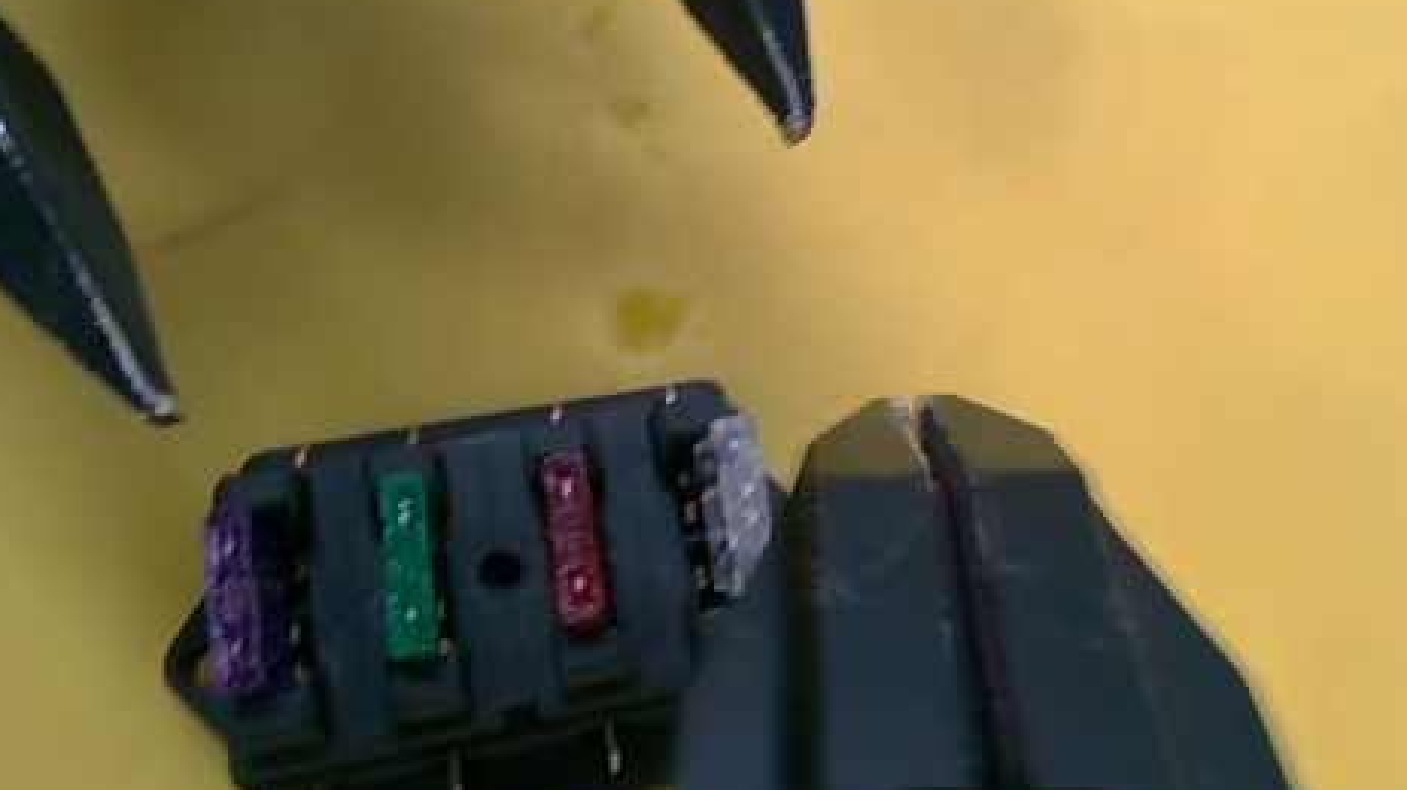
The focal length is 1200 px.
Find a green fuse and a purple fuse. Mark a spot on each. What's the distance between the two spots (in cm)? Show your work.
Green fuse: pixel (402, 490), depth ≈ 13.8 cm
Purple fuse: pixel (247, 657), depth ≈ 12.8 cm
Offset across the image ≈ 2.2 cm
Depth offset = 13.8 - 12.8 = 1.0 cm
Distance = √(offset across the image² + depth offset²) = √(2.2² + 1.0²) = 2.4 cm
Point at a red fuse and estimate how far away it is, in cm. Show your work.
Pixel: (578, 581)
Edge pixels: (558, 453), (588, 636)
Size in pixels = √((588 - 558)² + (636 - 453)²) = 185 px
Physical size ≈ 2.2 cm
Depth = focal length × physical size / size in pixels = 1200 × 2.2 / 185 = 14.3 cm
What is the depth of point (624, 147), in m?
0.191
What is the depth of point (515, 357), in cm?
17.6
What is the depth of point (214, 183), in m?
0.175
